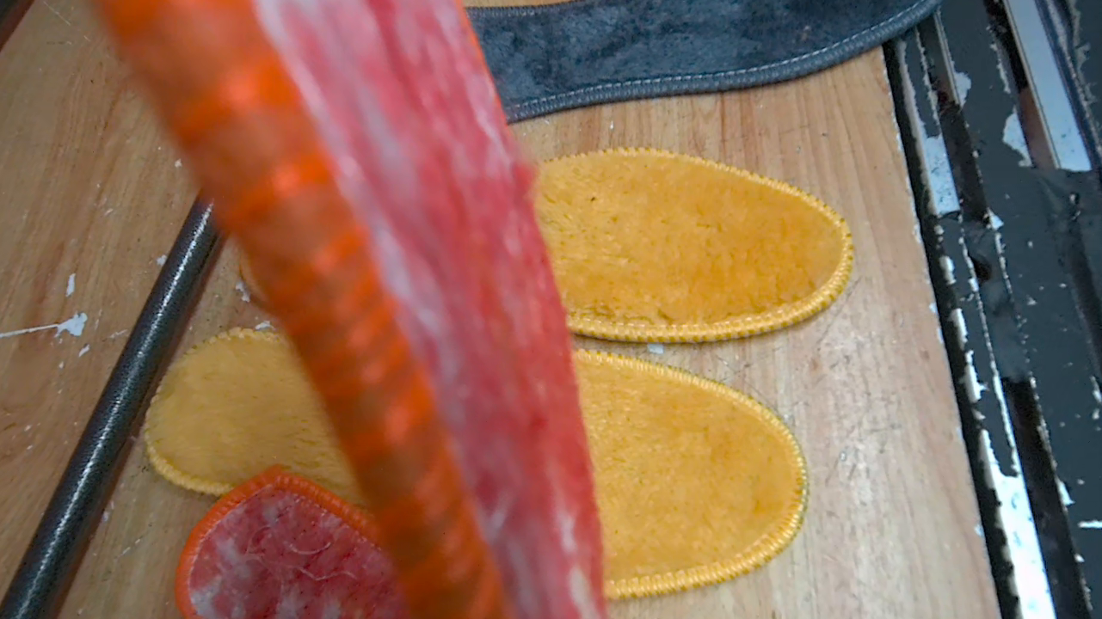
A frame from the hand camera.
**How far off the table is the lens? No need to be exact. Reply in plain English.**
It's 20 cm up.

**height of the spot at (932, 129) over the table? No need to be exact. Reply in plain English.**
Its height is 0 cm.

